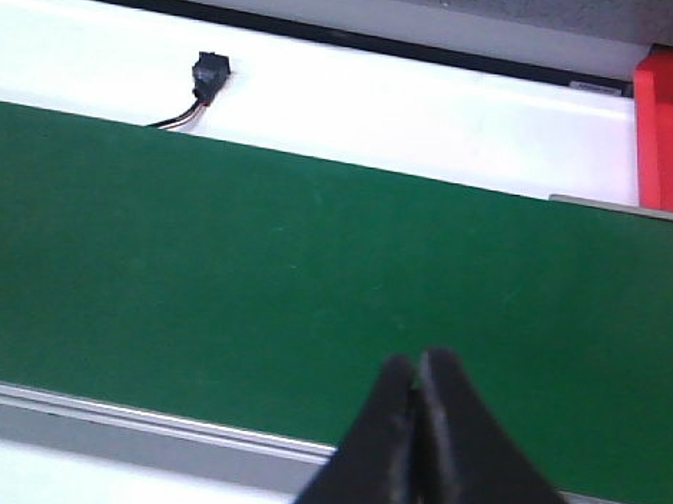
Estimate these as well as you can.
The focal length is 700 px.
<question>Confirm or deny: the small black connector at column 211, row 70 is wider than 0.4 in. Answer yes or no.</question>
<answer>Yes.</answer>
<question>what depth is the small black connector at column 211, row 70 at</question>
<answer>About 493 mm.</answer>
